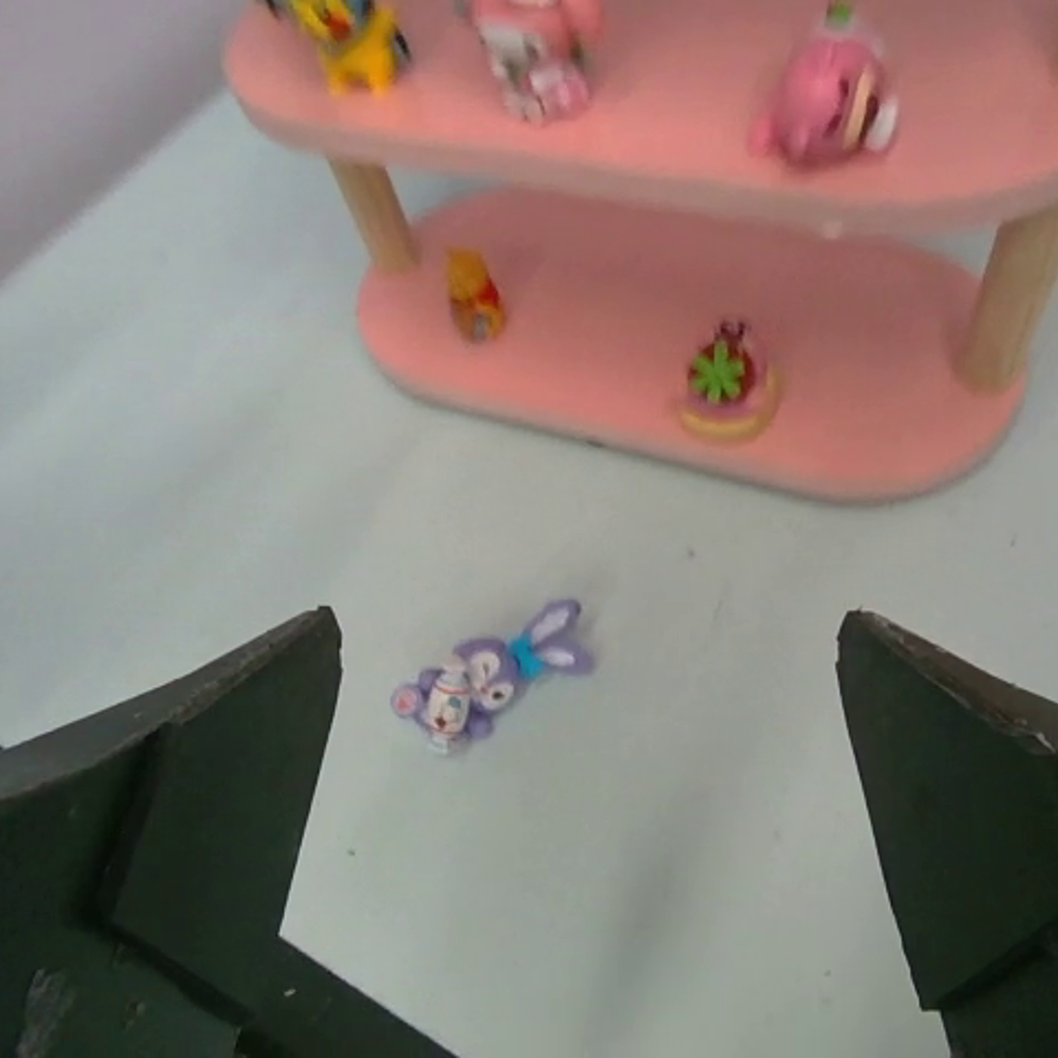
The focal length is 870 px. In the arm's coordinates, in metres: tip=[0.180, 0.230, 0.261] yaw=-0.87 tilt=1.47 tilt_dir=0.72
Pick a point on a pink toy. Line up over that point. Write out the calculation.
Pink toy: pixel (832, 111)
Where the gripper would land: (700, 902)
Gap right in the picture ≈ 0.072 m
Gap up in the picture ≈ 0.191 m
Picture right, in the arm's axes = (cos(yaw), sin(yaw)) = (cos(-0.87), sin(-0.87)) = (0.645, -0.764)
Picture up, in the arm's axes = (-sin(yaw), cos(yaw)) = (0.764, 0.645)
Move = gap right × picture right + gap up × picture up = 0.072 × (0.645, -0.764) + 0.191 × (0.764, 0.645) = (0.192, 0.068) m
Target = tip + move = (0.180, 0.230) + (0.192, 0.068) = (0.372, 0.298) m
Length of the move = √(0.192² + 0.068²) = 0.204 m
Lined up before the move (within 0.02 m)? 0.204 ≥ 0.02, so no
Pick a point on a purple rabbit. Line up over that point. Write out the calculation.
Purple rabbit: pixel (455, 699)
Where the gripper would land: (700, 902)
Gap right in the picture ≈ -0.098 m
Gap up in the picture ≈ 0.079 m
Picture right, in the arm's axes = (cos(yaw), sin(yaw)) = (cos(-0.87), sin(-0.87)) = (0.645, -0.764)
Picture up, in the arm's axes = (-sin(yaw), cos(yaw)) = (0.764, 0.645)
Move = gap right × picture right + gap up × picture up = -0.098 × (0.645, -0.764) + 0.079 × (0.764, 0.645) = (-0.003, 0.126) m
Target = tip + move = (0.180, 0.230) + (-0.003, 0.126) = (0.177, 0.356) m
Length of the move = √((-0.003)² + 0.126²) = 0.126 m
Lined up before the move (within 0.02 m)? 0.126 ≥ 0.02, so no
